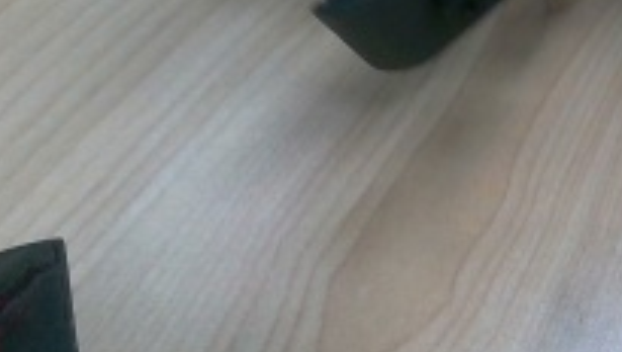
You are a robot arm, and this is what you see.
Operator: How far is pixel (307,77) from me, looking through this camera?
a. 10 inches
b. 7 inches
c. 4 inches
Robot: b
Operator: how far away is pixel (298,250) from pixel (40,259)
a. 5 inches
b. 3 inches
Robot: b
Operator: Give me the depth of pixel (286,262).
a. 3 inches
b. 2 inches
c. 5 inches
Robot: c
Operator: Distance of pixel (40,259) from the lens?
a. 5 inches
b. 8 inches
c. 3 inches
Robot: c
